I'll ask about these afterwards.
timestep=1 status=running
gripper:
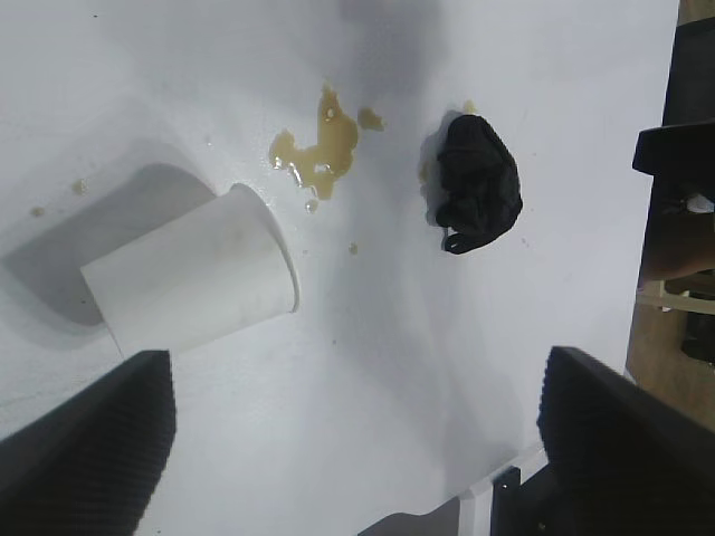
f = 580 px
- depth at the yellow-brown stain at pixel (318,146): 33.8 centimetres
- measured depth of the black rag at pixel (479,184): 39.7 centimetres
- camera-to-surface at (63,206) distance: 25.0 centimetres
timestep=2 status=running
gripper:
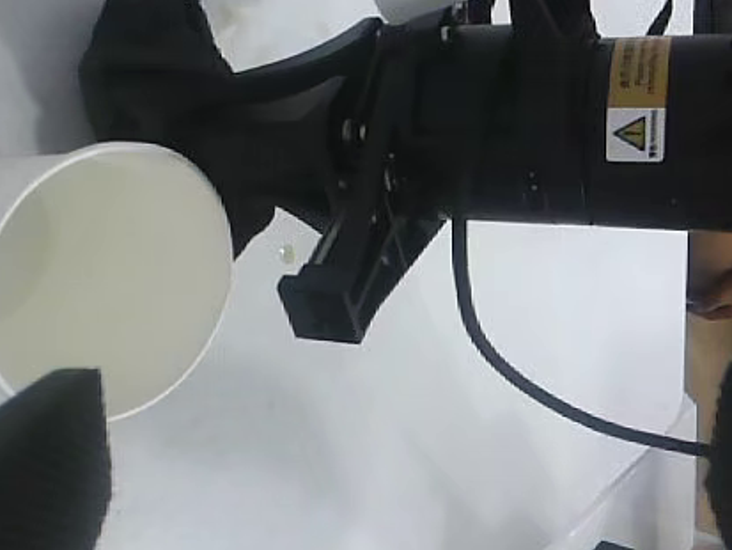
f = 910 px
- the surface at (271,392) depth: 39.1 centimetres
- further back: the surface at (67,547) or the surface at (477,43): the surface at (477,43)
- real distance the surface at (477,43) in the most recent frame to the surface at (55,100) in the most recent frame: 14.5 centimetres
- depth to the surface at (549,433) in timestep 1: 11.5 centimetres
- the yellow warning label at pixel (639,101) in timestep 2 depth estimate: 21.2 centimetres
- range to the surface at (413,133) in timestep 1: 39.0 centimetres
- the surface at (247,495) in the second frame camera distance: 39.1 centimetres
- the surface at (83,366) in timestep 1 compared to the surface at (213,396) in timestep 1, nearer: the surface at (83,366) in timestep 1
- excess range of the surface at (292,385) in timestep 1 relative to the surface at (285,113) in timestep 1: 4.9 centimetres
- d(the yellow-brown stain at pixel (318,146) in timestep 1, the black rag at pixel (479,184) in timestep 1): 12.6 centimetres
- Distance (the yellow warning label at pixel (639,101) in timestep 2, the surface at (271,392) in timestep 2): 23.0 centimetres
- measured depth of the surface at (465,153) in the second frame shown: 22.5 centimetres
